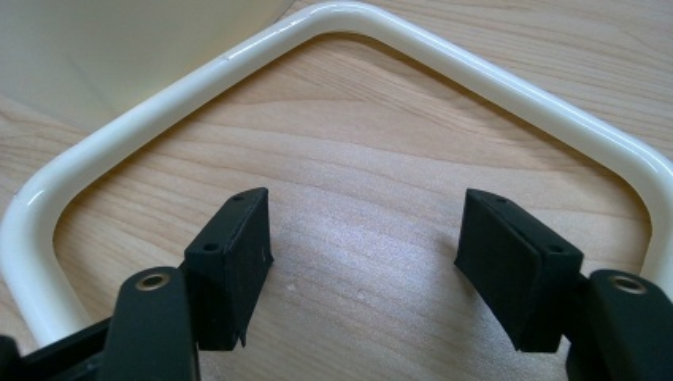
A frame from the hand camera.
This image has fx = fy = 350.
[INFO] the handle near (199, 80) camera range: 13.4 centimetres.
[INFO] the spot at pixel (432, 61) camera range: 14.4 centimetres.
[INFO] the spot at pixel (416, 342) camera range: 9.5 centimetres.
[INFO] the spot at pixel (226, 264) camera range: 6.4 centimetres.
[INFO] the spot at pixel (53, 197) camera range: 11.2 centimetres.
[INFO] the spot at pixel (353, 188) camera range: 12.0 centimetres.
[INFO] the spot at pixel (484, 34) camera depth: 16.4 centimetres.
